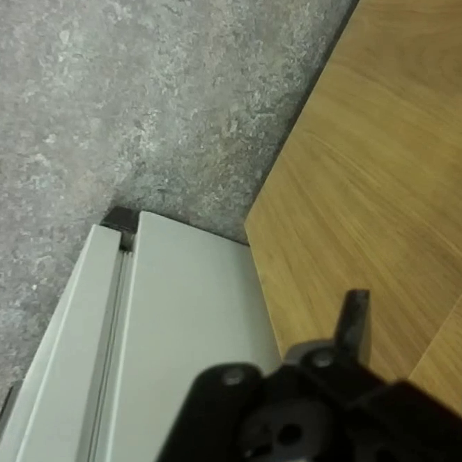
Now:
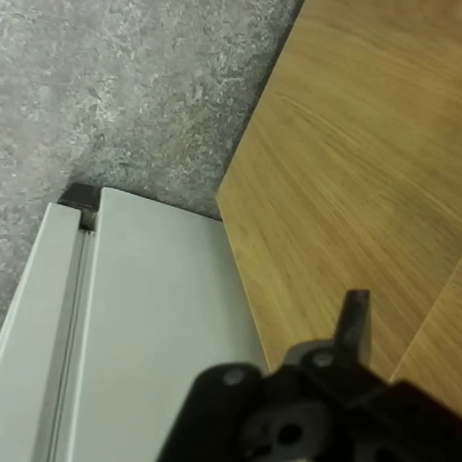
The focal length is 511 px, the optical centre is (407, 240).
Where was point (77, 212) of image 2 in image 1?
[118, 233]
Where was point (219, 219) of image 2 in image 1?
[246, 244]
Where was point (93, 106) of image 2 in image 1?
[138, 136]
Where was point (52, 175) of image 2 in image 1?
[96, 199]
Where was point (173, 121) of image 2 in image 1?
[208, 152]
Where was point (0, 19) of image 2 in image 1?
[61, 59]
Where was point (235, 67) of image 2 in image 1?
[268, 104]
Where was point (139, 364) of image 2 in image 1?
[170, 377]
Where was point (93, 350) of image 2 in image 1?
[129, 362]
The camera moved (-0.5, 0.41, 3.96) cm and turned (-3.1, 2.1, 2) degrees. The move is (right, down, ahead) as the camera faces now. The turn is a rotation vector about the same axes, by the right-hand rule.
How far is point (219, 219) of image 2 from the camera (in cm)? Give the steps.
Match in image 1: (246, 244)
Lens distortion: small
Without the rotation = (246, 244) rotated by (3.1, -2.1, -2) degrees = (225, 222)
Disparity in x = 225 - 219 = 6 px, too small to triangulate
Depth ≈ 94.1 cm
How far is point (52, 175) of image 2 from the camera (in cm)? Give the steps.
Match in image 1: (96, 199)
Lens distortion: small
Without the rotation = (96, 199) rotated by (3.1, -2.1, -2) degrees = (66, 181)
Disparity in x = 66 - 52 = 14 px
Pixels from centre = 66 - 407 = -341 px
Depth = (focal length × move right - pixels from centre × move ahead) / disparity = (511 × (-0.5) - (-341) × 3.96) / 14 = (-255.5 - (-1350.36)) / 14 = 1094.86 / 14 = 78.2 cm
